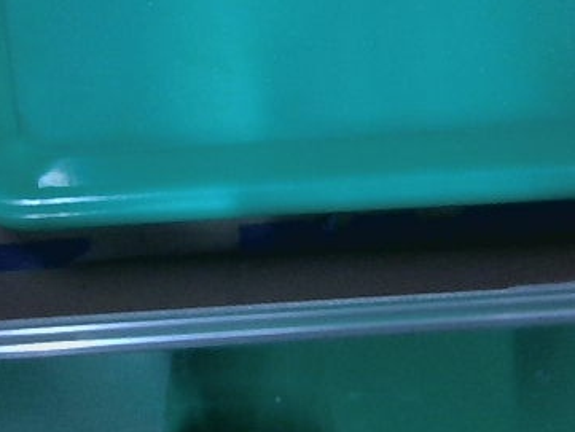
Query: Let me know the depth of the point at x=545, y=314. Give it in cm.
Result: About 18.5 centimeters
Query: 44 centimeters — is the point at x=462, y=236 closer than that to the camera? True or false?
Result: True
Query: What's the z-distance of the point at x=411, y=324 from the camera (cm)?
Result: About 18.4 centimeters
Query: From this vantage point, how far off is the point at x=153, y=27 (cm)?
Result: About 23.2 centimeters
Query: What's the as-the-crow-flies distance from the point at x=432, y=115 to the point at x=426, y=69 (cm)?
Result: About 1.5 centimeters
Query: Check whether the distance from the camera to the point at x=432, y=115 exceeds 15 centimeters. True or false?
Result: True
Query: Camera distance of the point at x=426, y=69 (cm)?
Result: About 23.9 centimeters
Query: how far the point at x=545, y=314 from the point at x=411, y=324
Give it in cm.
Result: About 3.3 centimeters
